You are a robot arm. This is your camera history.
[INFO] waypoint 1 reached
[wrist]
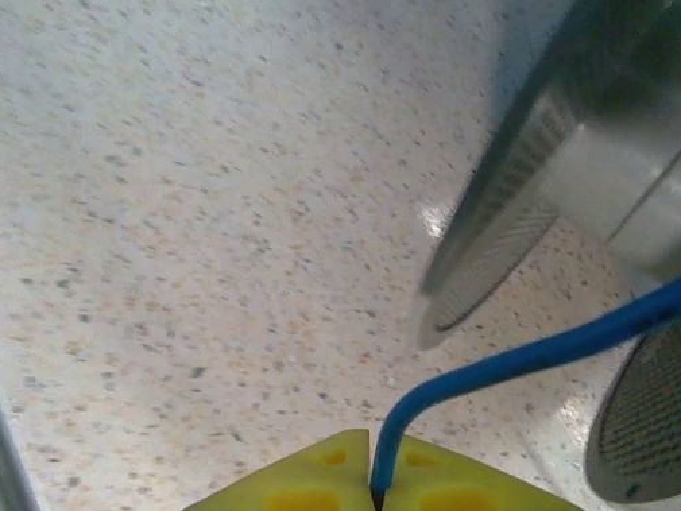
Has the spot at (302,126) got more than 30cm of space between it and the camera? no
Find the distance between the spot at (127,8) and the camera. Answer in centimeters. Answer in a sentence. As far as I can tell, the spot at (127,8) is 26.3cm from the camera.
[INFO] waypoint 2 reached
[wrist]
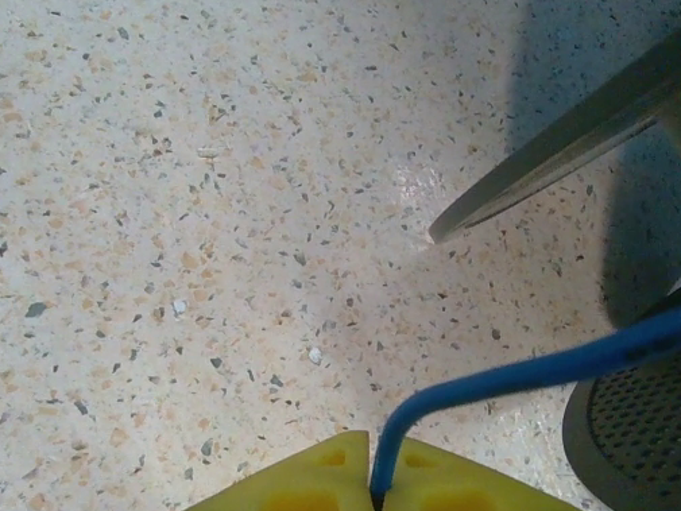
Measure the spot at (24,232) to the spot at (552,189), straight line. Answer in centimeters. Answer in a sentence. In the real scene, the spot at (24,232) and the spot at (552,189) are separated by 17.6cm, point to point.
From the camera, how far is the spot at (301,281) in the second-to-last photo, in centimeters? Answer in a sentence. The z-distance from the camera to the spot at (301,281) in the second-to-last photo is 22.5cm.
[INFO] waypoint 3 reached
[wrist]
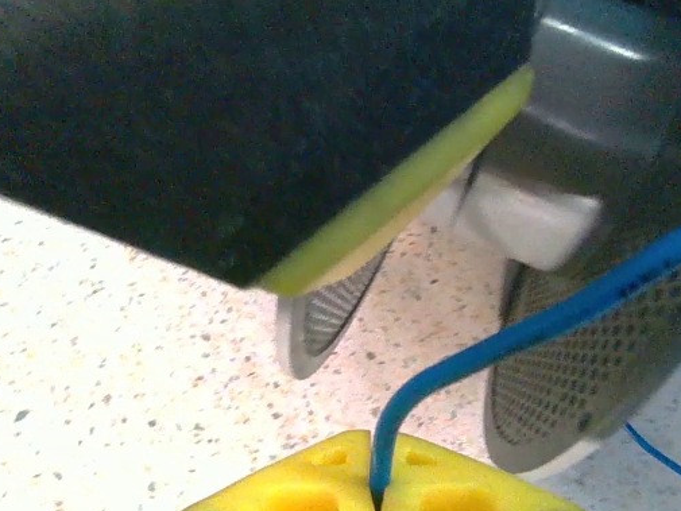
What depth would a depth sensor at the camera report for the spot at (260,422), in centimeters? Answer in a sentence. The photo places the spot at (260,422) at a depth of 21.0cm.
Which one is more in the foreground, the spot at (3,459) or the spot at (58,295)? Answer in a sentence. Of the spot at (3,459) and the spot at (58,295), the lower depth value goes to the spot at (3,459).
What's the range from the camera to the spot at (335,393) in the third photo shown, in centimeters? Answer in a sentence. The spot at (335,393) in the third photo shown sits 21.8cm from the camera.
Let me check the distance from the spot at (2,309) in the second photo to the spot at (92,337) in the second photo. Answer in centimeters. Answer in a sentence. The vector from the spot at (2,309) in the second photo to the spot at (92,337) in the second photo has a length of 2.3cm.
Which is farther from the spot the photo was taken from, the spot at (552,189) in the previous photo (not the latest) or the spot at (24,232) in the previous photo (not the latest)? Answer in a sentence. Of the spot at (552,189) in the previous photo (not the latest) and the spot at (24,232) in the previous photo (not the latest), the more remote from the camera is the spot at (552,189) in the previous photo (not the latest).
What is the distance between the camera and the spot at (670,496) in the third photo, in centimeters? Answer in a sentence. From where the picture was taken, the spot at (670,496) in the third photo is about 20.2cm away.
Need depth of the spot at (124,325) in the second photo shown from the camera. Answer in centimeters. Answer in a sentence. As far as I can tell, the spot at (124,325) in the second photo shown is 14.8cm from the camera.
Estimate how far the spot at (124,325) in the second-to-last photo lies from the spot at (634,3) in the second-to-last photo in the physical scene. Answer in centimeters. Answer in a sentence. The vector from the spot at (634,3) in the second-to-last photo to the spot at (124,325) in the second-to-last photo has a length of 25.7cm.
